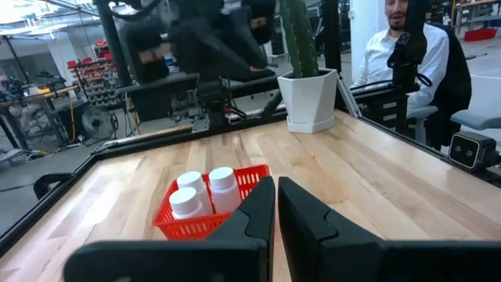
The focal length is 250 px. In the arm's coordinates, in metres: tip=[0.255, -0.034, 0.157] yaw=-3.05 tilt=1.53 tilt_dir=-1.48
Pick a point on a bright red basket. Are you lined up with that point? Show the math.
Bright red basket: at (205, 221)
Where the gripper would land if lowered vertically: below the image
Offset right in the image ~ -0.088 m
Offset up in the image ~ 0.152 m
Image right, in the arm's axes = (cos(yaw), sin(yaw)) = (cos(-3.05), sin(-3.05)) = (-0.996, -0.091)
Image up, in the arm's axes = (-sin(yaw), cos(yaw)) = (0.091, -0.996)
Move = offset right * image right + offset up * image up = -0.088 * (-0.996, -0.091) + 0.152 * (0.091, -0.996) = (0.101, -0.143) m
Target = tip + move = (0.255, -0.034) + (0.101, -0.143) = (0.356, -0.177) m
Length of the move = sqrt(0.101**2 + (-0.143)**2) = 0.175 m
Lined up (within 0.02 m)? 0.175 >= 0.02, so no
